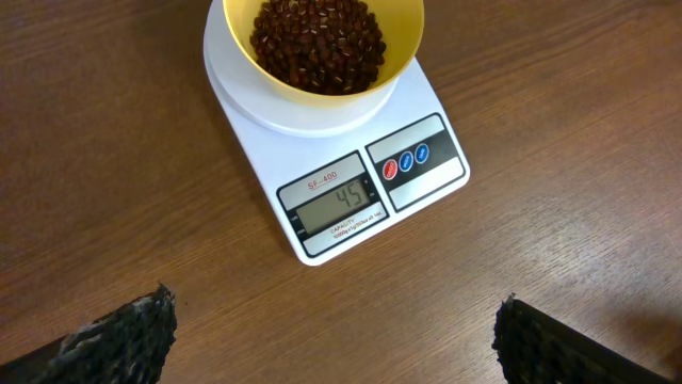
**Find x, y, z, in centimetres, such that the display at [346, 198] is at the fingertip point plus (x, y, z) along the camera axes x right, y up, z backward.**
[0.5, 2.9, -16.0]

